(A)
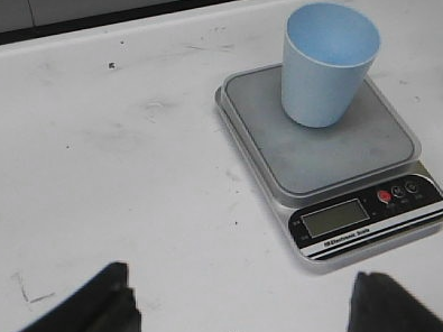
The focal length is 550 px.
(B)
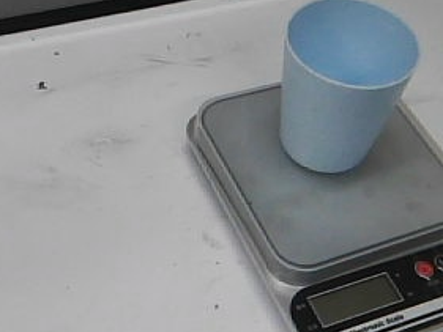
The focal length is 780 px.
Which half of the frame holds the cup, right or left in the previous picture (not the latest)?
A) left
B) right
B) right
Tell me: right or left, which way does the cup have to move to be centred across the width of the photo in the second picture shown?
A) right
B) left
B) left
